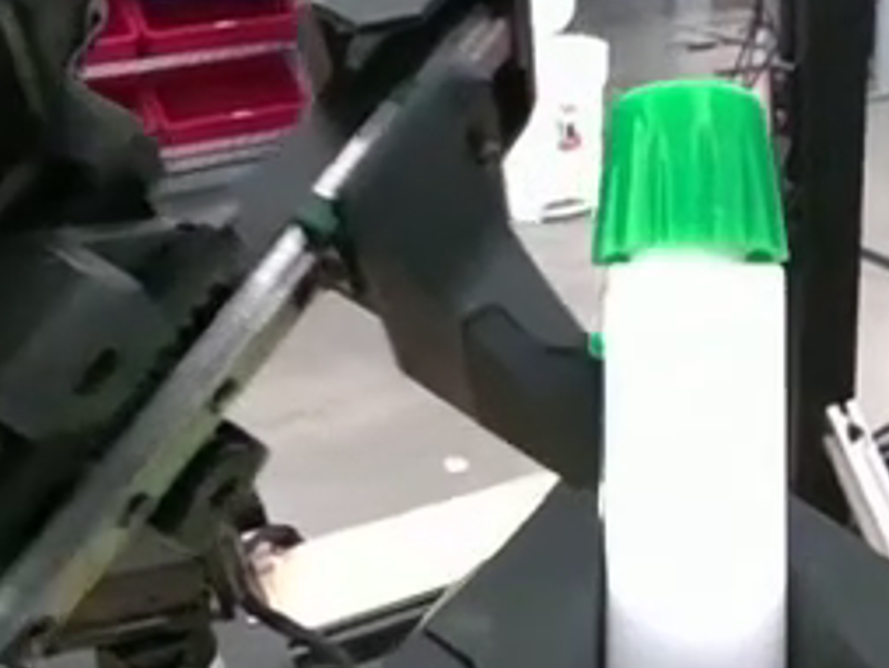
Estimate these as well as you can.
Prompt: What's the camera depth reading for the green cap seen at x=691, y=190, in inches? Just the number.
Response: 3

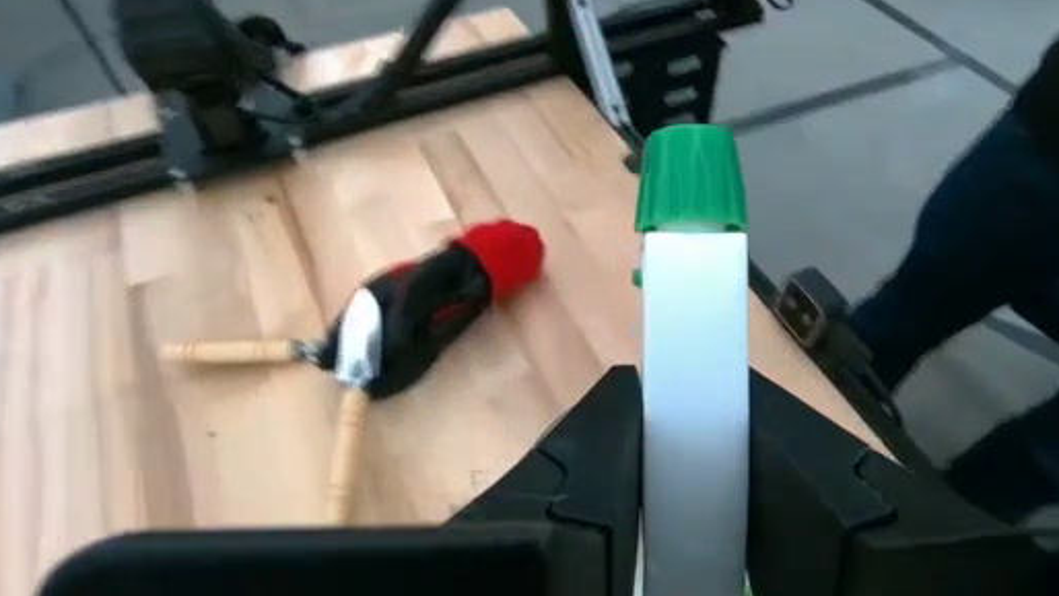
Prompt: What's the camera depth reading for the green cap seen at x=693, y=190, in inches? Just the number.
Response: 3

